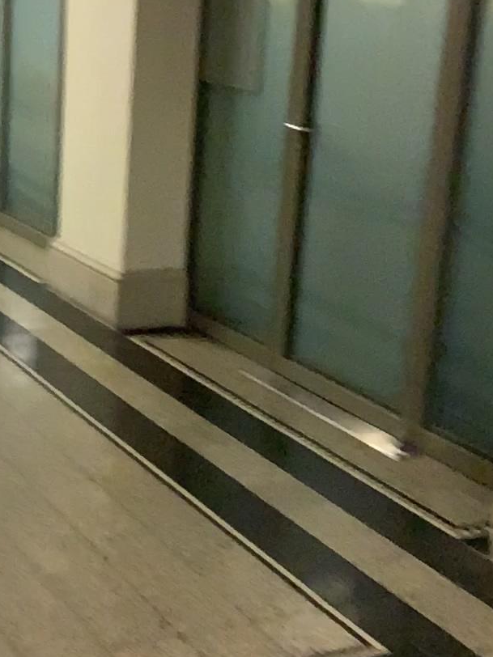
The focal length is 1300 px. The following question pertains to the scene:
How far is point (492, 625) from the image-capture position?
338 cm

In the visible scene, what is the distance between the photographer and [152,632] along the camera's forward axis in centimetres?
318

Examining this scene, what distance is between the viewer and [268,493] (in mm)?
4191

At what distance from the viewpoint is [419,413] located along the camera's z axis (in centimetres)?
463

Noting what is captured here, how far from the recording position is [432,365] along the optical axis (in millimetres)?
4569
